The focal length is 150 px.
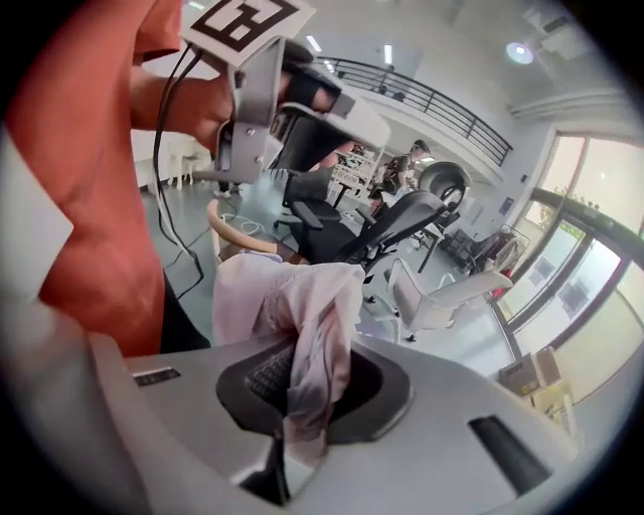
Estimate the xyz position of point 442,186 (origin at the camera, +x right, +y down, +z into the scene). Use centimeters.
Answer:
(51.3, -29.2, 51.4)

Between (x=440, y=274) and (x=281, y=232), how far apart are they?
3.066 m

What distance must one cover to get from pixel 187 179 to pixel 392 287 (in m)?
3.792

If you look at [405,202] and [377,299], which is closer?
[405,202]

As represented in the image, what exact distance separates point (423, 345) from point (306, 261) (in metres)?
1.472

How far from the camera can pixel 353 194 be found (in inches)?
206.58

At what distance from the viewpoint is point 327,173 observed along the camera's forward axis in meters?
1.676

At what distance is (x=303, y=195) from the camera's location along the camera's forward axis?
1650mm

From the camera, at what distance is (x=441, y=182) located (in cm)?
48.4

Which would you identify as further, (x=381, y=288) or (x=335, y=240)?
(x=381, y=288)

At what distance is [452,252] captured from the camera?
3.822m

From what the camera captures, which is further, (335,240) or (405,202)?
(335,240)

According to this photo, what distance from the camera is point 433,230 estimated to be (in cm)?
141.3

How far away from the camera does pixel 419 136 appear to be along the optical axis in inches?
129.34

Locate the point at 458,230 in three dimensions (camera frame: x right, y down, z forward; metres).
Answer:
(4.236, -0.753, 3.745)

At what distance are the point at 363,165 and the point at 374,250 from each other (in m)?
4.341

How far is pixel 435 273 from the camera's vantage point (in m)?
2.559

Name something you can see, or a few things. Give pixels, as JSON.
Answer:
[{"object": "pale clothing", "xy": [292, 303]}]
